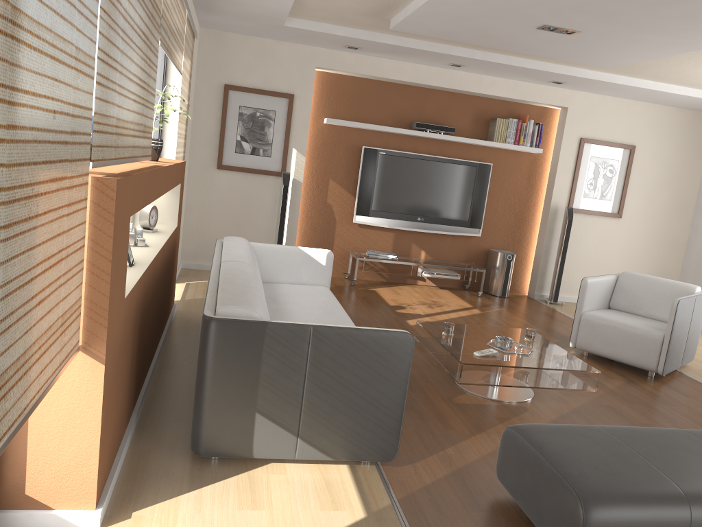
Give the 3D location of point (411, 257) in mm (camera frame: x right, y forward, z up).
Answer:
(722, 7230, 69)

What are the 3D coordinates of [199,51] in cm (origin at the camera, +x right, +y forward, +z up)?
(-156, 626, 218)

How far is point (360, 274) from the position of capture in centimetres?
728

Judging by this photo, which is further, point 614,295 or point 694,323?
point 614,295

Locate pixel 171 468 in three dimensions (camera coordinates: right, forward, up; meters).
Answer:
(-0.75, 2.54, -0.86)

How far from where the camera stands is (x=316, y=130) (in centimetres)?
687

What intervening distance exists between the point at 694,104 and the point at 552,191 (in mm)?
1852

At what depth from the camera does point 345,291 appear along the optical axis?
6470 mm

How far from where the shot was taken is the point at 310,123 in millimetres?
6850

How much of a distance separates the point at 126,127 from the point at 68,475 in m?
1.33

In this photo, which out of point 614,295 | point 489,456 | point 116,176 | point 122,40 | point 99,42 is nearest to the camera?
point 99,42

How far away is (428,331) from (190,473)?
2022mm

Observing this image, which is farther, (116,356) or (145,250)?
(145,250)

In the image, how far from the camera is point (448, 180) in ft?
23.5

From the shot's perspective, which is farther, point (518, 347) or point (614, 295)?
point (614, 295)

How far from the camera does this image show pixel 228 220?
6.63 metres

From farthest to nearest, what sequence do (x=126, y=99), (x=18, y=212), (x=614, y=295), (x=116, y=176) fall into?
(x=614, y=295), (x=126, y=99), (x=116, y=176), (x=18, y=212)

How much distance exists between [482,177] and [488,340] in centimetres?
359

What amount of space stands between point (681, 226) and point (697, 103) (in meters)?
1.57

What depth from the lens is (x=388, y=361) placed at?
8.65 feet

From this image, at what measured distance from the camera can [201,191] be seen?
21.4 ft

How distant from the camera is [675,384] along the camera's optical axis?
4660mm

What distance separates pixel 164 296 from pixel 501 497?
94.9 inches
